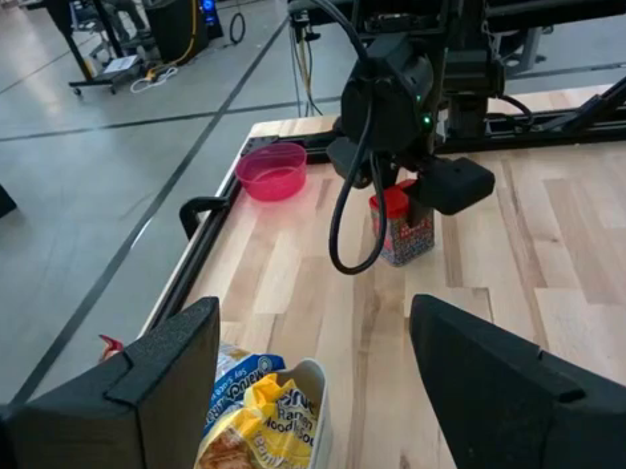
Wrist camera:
Is it the case that point (92,237) is closer to the camera than point (293,126)?
[a] No
[b] Yes
Answer: [a]
Along the viewing direction, how far away is point (77,291)?
[a] 35.1 cm
[b] 187.5 cm
[c] 61.3 cm
[d] 107.2 cm
Answer: [b]
how far between point (324,397) and point (293,126)
[a] 38.3 cm
[b] 61.9 cm
[c] 23.7 cm
Answer: [b]
Between point (566,286) and point (324,397), which is nearer the lens?
[a] point (566,286)
[b] point (324,397)
Answer: [b]
Camera-to-point (455,169) range?
[a] 90.4 cm
[b] 41.6 cm
Answer: [b]
Quick one: depth of point (388,160)?
[a] 40.1 cm
[b] 23.3 cm
Answer: [a]
